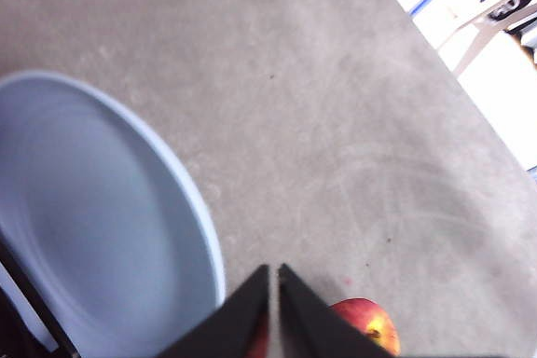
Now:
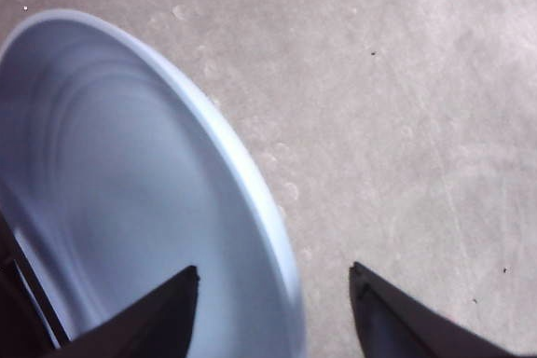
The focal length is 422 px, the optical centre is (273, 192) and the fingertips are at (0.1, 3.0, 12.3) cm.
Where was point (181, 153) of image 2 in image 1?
[129, 161]
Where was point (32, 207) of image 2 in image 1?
[0, 217]
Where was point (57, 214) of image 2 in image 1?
[25, 218]
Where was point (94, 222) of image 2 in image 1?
[58, 221]
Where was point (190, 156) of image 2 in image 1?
[136, 163]
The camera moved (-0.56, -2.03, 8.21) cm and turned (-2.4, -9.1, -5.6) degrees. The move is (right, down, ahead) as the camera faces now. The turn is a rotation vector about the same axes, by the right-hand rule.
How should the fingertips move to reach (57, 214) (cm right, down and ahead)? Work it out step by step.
In image 1: (25, 218)
Lens distortion: small
With the camera's turn undone = (25, 218) rotated by (2.4, 9.1, 5.6) degrees = (108, 180)
Parallax in x = 108 - 57 = 51 px
Pixels from centre = 108 - 273 = -165 px
Depth = (focal length · move right - pixels from centre · move ahead) / parallax = (422 · (-0.56) - (-165) · 8.21) / 51 = (-236.32 - (-1354.65)) / 51 = 1118.33 / 51 = 21.9 cm
Right of the camera = (x - centre x) · depth / focal length = (57 - 273) · 21.9 / 422 = -11.2 cm
Down from the camera = (y - centre y) · depth / focal length = (214 - 192) · 21.9 / 422 = 1.1 cm
From the fingertips = (right, down, depth) - fingertips = (-11.2, 1.1, 21.9) - (0.1, 3.0, 12.3) = (-11.3, -1.9, 9.6) cm
Between the fingers? no
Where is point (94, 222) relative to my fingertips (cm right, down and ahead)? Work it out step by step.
In image 1: (58, 221)
Lens distortion: small
With the camera's turn undone = (58, 221) rotated by (2.4, 9.1, 5.6) degrees = (136, 185)
Parallax in x = 136 - 94 = 42 px
Pixels from centre = 136 - 273 = -137 px
Depth = (focal length · move right - pixels from centre · move ahead) / parallax = (422 · (-0.56) - (-137) · 8.21) / 42 = (-236.32 - (-1124.77)) / 42 = 888.45 / 42 = 21.2 cm
Right of the camera = (x - centre x) · depth / focal length = (94 - 273) · 21.2 / 422 = -9.0 cm
Down from the camera = (y - centre y) · depth / focal length = (222 - 192) · 21.2 / 422 = 1.5 cm
From the fingertips = (right, down, depth) - fingertips = (-9.0, 1.5, 21.2) - (0.1, 3.0, 12.3) = (-9.1, -1.5, 8.9) cm
Between the fingers? no
